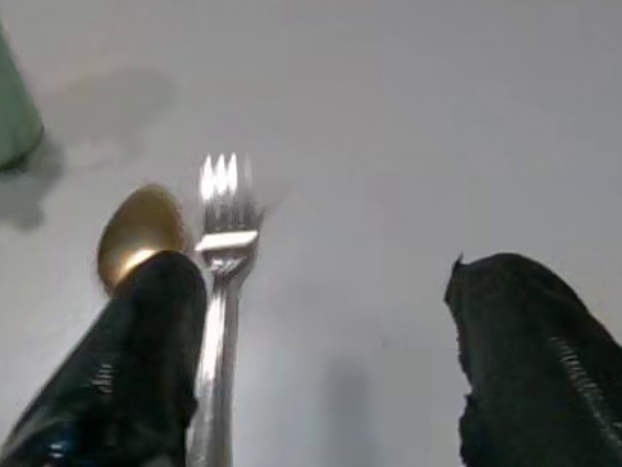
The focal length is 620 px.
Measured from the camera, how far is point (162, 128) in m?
0.368

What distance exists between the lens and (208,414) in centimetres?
22.6

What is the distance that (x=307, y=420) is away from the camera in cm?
22.3

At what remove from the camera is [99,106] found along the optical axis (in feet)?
1.293

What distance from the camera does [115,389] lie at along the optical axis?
0.215 ft

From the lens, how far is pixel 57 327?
261 mm

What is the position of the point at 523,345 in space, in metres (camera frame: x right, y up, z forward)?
(0.026, -0.014, 0.076)

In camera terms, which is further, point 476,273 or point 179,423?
point 476,273

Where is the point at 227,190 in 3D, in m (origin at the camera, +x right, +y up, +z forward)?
(-0.043, 0.022, 0.313)

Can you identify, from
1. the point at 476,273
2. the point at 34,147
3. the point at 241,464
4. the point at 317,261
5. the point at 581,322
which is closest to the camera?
the point at 581,322

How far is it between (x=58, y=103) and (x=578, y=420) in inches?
15.82

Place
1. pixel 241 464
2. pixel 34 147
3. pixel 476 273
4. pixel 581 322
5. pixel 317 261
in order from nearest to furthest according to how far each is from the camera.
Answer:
1. pixel 581 322
2. pixel 476 273
3. pixel 241 464
4. pixel 317 261
5. pixel 34 147

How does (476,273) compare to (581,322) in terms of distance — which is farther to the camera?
(476,273)

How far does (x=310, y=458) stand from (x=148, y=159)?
0.655 ft

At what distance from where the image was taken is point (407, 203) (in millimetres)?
301

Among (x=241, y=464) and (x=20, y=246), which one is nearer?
(x=241, y=464)

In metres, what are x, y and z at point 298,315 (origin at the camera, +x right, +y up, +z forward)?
(-0.006, -0.034, 0.256)

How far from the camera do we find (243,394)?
0.232 meters

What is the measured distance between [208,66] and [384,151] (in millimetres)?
160

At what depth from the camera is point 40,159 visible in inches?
13.93

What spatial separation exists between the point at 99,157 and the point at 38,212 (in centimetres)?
5.0

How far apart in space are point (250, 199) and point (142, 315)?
234mm

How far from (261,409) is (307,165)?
0.473ft
